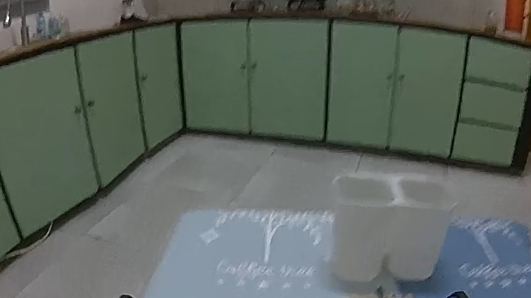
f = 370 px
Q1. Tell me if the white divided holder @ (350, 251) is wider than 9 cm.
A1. No

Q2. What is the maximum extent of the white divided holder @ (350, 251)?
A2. Roughly 14.1 cm

